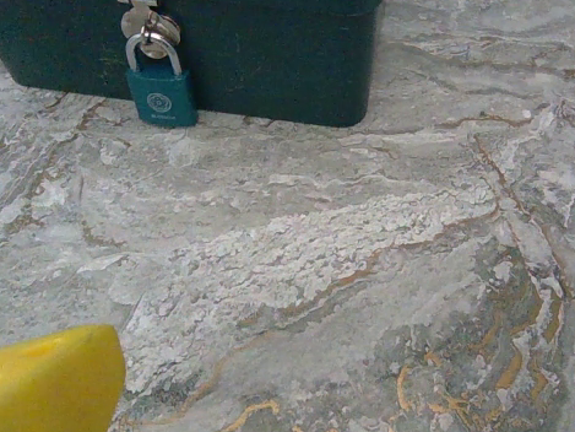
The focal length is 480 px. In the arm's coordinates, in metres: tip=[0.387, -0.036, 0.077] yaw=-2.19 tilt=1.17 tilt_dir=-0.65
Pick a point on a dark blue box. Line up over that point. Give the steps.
Dark blue box: pixel (269, 16)
Going straight down, the gripper lands at: (351, 425)
Offset right in the image ≈ -0.030 m
Offset up in the image ≈ 0.118 m
Image right, in the arm's axes = (cos(yaw), sin(yaw)) = (cos(-2.19), sin(-2.19)) = (-0.580, -0.814)
Image up, in the arm's axes = (-sin(yaw), cos(yaw)) = (0.814, -0.580)
Move = offset right × image right + offset up × image up = -0.030 × (-0.580, -0.814) + 0.118 × (0.814, -0.580) = (0.113, -0.044) m
New position = tip + move = (0.387, -0.036) + (0.113, -0.044) = (0.500, -0.080) m
Length of the move = √(0.113² + (-0.044)²) = 0.121 m
Lined up before moving (within 0.02 m)? 0.121 ≥ 0.02, so no
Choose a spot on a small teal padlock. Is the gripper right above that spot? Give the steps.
Small teal padlock: pixel (159, 90)
Going straight down, the gripper lands at: (351, 425)
Offset right in the image ≈ -0.077 m
Offset up in the image ≈ 0.117 m
Image right, in the arm's axes = (cos(yaw), sin(yaw)) = (cos(-2.19), sin(-2.19)) = (-0.580, -0.814)
Image up, in the arm's axes = (-sin(yaw), cos(yaw)) = (0.814, -0.580)
Move = offset right × image right + offset up × image up = -0.077 × (-0.580, -0.814) + 0.117 × (0.814, -0.580) = (0.140, -0.005) m
New position = tip + move = (0.387, -0.036) + (0.140, -0.005) = (0.527, -0.041) m
Length of the move = √(0.140² + (-0.005)²) = 0.140 m
Lined up (within 0.02 m)? 0.140 ≥ 0.02, so no
